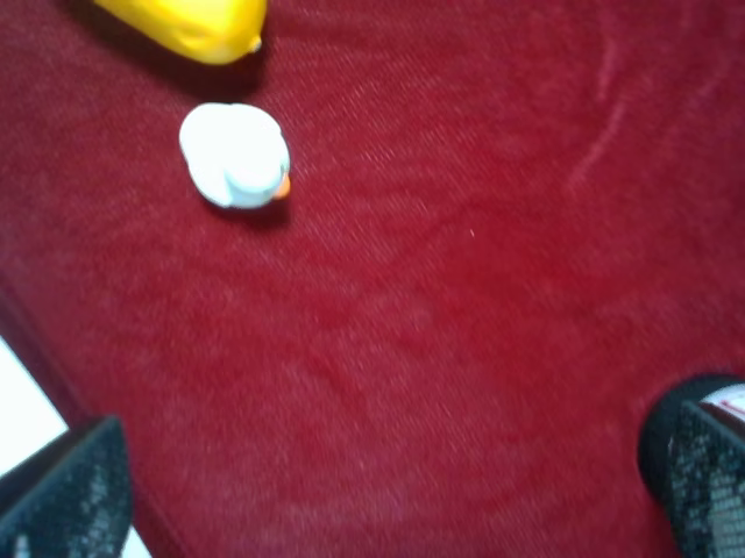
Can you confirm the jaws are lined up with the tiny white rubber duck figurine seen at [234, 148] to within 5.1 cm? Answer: no
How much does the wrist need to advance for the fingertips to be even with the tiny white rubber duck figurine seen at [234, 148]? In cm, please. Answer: 20.3 cm from the fingertips.
